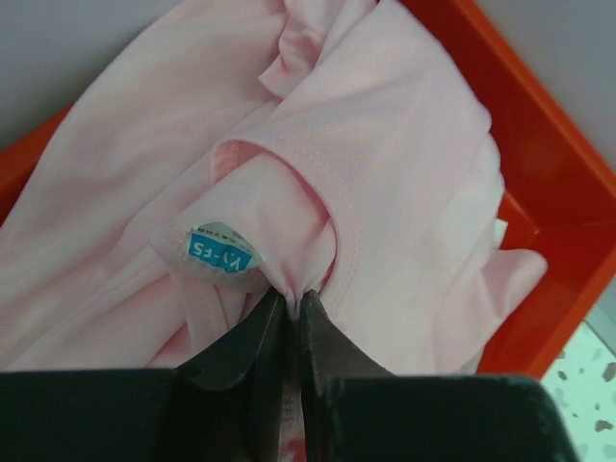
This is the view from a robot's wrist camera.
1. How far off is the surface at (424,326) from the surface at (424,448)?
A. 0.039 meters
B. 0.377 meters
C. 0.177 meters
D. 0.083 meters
C
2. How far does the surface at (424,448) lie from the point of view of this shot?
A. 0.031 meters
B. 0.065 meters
A
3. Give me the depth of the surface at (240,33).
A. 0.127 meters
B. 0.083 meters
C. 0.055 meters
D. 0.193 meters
D
